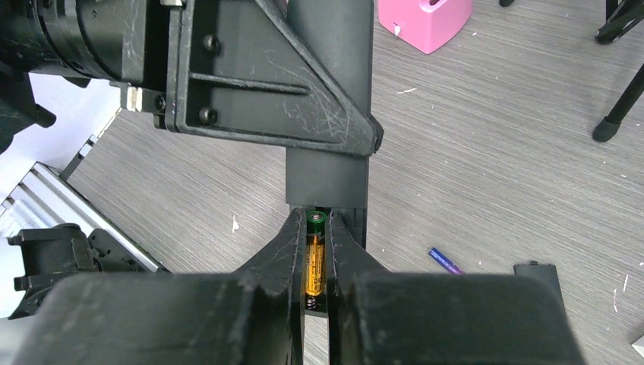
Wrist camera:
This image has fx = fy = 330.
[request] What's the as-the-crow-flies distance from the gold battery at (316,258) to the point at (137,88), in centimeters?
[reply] That's roughly 9.8 cm.
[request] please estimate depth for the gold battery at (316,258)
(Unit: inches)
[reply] Roughly 5.6 in from the viewpoint.
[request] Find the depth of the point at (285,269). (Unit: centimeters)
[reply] About 8.3 cm.
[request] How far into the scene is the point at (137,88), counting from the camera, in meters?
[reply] Estimated at 0.124 m.
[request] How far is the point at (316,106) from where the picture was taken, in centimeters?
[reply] Its depth is about 13.7 cm.
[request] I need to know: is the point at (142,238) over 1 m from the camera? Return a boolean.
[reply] false
